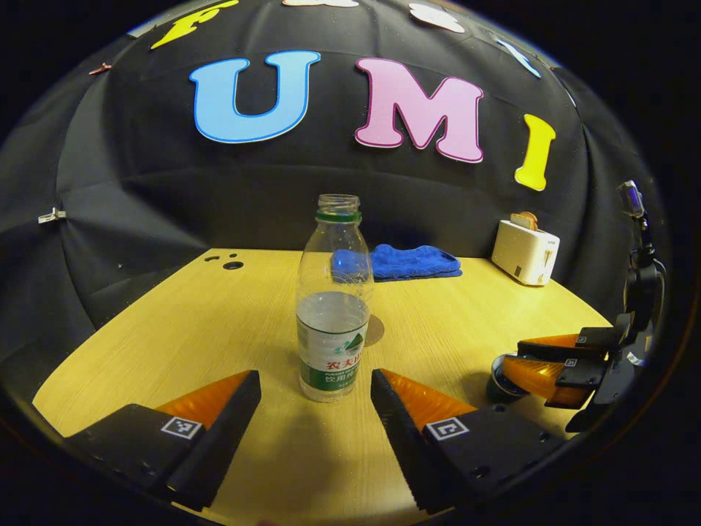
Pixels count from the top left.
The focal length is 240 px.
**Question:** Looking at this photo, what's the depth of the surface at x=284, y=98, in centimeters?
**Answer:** It's about 39.9 cm away.

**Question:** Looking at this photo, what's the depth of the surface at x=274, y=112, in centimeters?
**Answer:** It's about 41.1 cm away.

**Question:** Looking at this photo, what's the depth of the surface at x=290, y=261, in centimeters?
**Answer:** It's about 55.9 cm away.

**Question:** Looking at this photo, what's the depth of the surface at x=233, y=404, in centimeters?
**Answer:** It's about 9.5 cm away.

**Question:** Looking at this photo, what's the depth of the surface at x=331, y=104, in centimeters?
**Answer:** It's about 42.7 cm away.

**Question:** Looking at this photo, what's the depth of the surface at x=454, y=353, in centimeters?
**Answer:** It's about 30.3 cm away.

